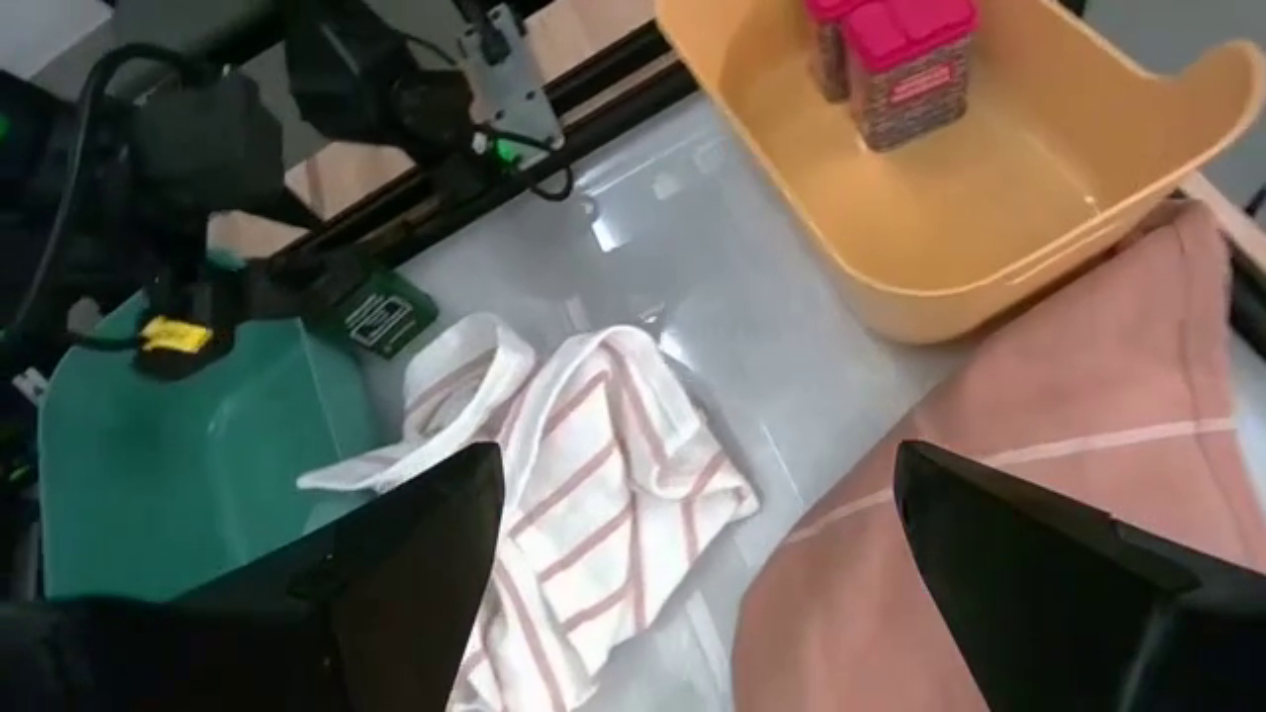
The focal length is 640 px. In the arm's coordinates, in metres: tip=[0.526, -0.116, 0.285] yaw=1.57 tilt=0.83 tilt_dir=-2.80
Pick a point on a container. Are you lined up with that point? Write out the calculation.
Container: pixel (906, 36)
Spot straight below the gripper: (835, 574)
Error right in the picture ≈ 0.076 m
Error up in the picture ≈ 0.277 m
Picture right, in the arm's axes = (cos(yaw), sin(yaw)) = (cos(1.57), sin(1.57)) = (0.001, 1.000)
Picture up, in the arm's axes = (-sin(yaw), cos(yaw)) = (-1.000, 0.001)
Move = error right × picture right + error up × picture up = 0.076 × (0.001, 1.000) + 0.277 × (-1.000, 0.001) = (-0.277, 0.076) m
Target = tip + move = (0.526, -0.116) + (-0.277, 0.076) = (0.249, -0.040) m
Length of the move = √((-0.277)² + 0.076²) = 0.287 m
Lined up (within 0.02 m)? 0.287 ≥ 0.02, so no
